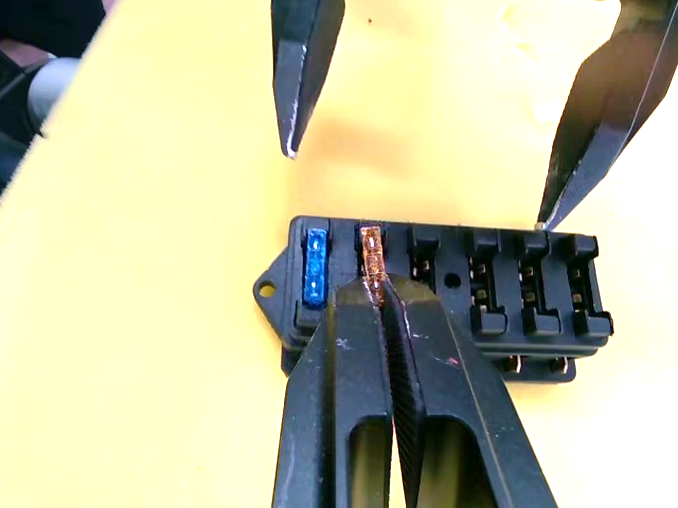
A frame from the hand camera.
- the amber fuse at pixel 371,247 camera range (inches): 4.4
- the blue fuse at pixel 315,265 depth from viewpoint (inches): 4.6
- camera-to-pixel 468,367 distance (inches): 2.5
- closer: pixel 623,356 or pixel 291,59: pixel 291,59
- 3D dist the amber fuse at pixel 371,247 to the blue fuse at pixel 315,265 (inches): 0.7
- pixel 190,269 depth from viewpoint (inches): 5.3
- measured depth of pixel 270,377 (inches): 5.0
